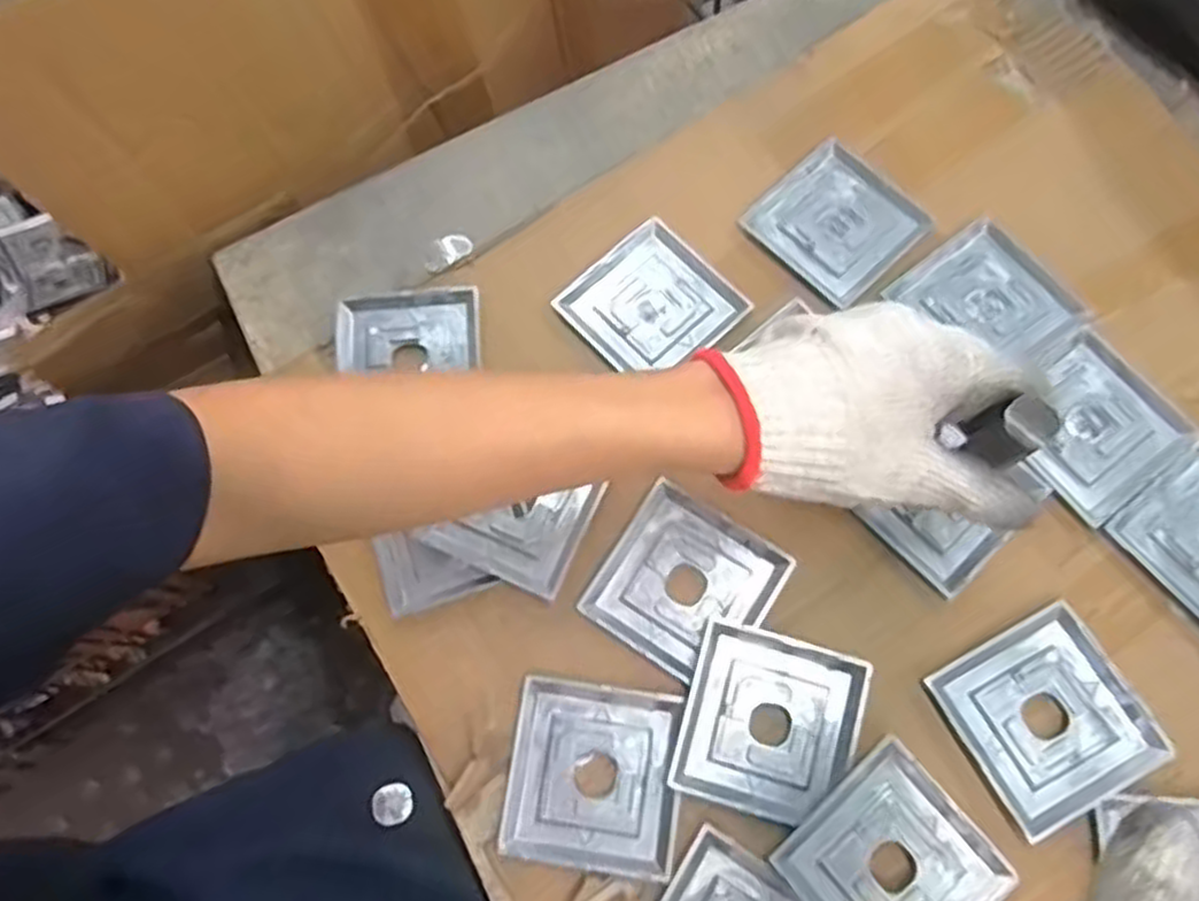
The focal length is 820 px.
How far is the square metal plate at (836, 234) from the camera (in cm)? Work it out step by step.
Edge pixels: (782, 176), (889, 269)
Physical span ~ 9.0 cm
Span in pixels = sqrt((889 - 782)**2 + (269 - 176)**2) = 142 px
Depth = focal length * physical span / span in pixels = 820 * 9.0 / 142 = 52.0 cm
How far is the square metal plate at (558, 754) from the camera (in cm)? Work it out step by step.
Edge pixels: (615, 687), (585, 872)
Physical span ~ 9.9 cm
Span in pixels = sqrt((615 - 585)**2 + (872 - 687)**2) = 187 px
Depth = focal length * physical span / span in pixels = 820 * 9.9 / 187 = 43.4 cm
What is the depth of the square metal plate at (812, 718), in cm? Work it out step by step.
Edge pixels: (794, 638), (745, 813)
Physical span ~ 9.7 cm
Span in pixels = sqrt((794 - 745)**2 + (813 - 638)**2) = 182 px
Depth = focal length * physical span / span in pixels = 820 * 9.7 / 182 = 43.7 cm
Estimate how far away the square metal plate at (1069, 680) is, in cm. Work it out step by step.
Edge pixels: (996, 636), (1105, 800)
Physical span ~ 10.3 cm
Span in pixels = sqrt((1105 - 996)**2 + (800 - 636)**2) = 197 px
Depth = focal length * physical span / span in pixels = 820 * 10.3 / 197 = 42.9 cm
